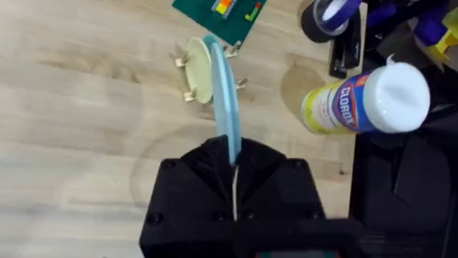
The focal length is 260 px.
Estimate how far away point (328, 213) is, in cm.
59.6
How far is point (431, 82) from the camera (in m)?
1.869
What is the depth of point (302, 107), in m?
0.585
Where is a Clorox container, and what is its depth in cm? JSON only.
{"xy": [377, 101], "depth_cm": 39.6}
